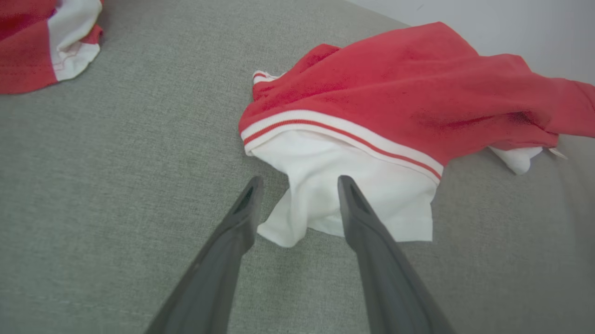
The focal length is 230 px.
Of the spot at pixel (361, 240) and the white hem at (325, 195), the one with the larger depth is the white hem at (325, 195).
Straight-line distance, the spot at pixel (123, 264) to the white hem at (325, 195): 126 mm.
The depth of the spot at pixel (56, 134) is 134 mm.
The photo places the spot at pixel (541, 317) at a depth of 172 mm.
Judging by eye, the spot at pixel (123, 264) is 124 mm from the camera.
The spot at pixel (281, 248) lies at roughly 146 mm from the camera.
